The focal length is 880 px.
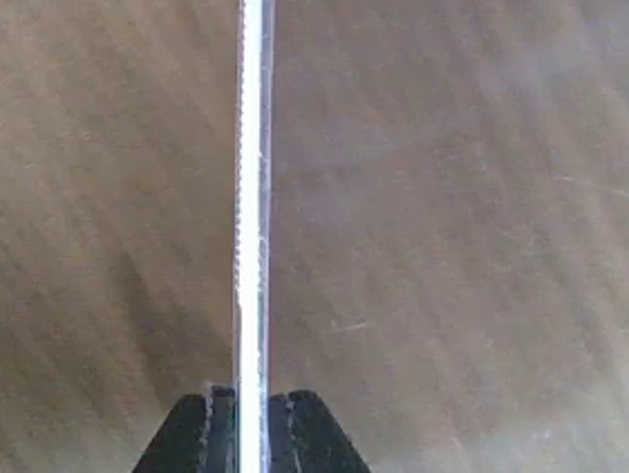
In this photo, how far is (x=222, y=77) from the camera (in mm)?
97

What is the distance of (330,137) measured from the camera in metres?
0.103

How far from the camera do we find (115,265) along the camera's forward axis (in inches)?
3.82

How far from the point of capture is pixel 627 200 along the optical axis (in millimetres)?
121

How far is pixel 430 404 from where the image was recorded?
0.379 feet

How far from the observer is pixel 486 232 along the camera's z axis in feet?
0.372

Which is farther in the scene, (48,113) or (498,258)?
(498,258)

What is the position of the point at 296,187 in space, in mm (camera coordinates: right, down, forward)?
(-2, -6, 103)

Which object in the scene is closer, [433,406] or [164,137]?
[164,137]

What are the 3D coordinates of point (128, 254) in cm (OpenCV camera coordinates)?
(-2.1, 0.2, 9.7)

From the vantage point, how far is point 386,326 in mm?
111

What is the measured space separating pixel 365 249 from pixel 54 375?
39 mm

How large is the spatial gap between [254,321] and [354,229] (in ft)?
0.053

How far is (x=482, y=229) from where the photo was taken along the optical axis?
4.45 inches

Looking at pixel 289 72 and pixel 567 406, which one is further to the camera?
pixel 567 406

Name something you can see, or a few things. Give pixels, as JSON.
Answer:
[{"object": "clear plastic panel", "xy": [491, 146]}]
